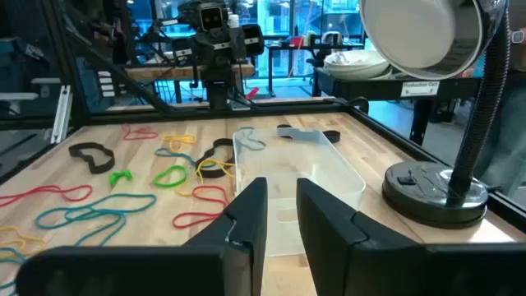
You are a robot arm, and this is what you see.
1. A person stands in front of the camera, facing it. Which of their hands, right or left, is nearer to the lamp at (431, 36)?
Left
2. Starting from the middle of the photo, should the arm slide left or right to touch the lamp?
Right
